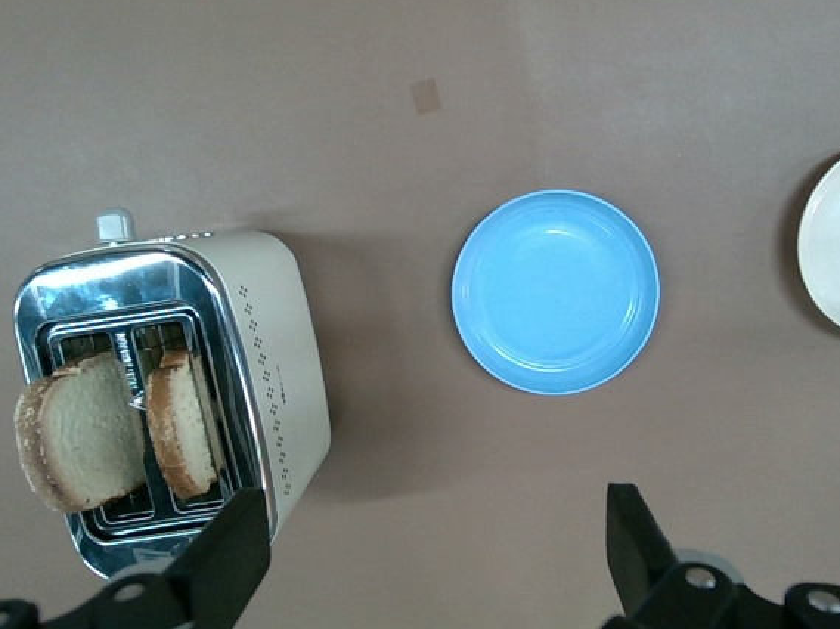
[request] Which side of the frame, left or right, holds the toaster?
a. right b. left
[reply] b
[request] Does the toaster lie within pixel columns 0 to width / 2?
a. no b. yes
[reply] b
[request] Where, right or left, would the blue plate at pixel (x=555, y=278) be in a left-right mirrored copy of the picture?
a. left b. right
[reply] a
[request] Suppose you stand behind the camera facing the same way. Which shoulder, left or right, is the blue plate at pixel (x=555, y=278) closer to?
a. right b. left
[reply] a
